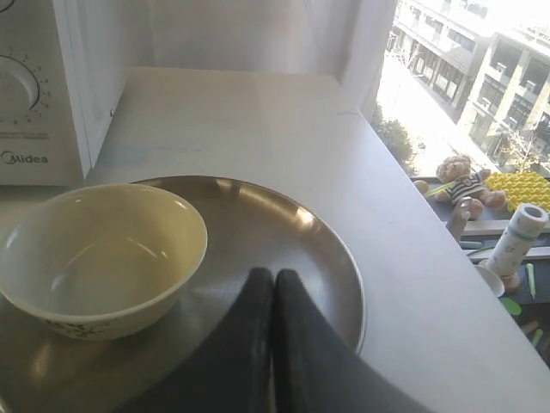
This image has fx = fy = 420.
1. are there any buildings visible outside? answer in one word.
yes
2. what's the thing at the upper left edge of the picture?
it's a white midea appliance with a dial, probably a microwave.
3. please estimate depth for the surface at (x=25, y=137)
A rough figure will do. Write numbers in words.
Three hundred twenty-six millimetres.
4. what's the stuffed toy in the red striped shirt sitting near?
the toy's shirt is actually dark and white striped, not red, and it's sitting near a bumpy yellow thing.
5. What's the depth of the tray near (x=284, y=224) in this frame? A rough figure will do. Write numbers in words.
Three hundred thirty-two millimetres.
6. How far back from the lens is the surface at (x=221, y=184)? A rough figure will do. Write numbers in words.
Three hundred fifty-seven millimetres.
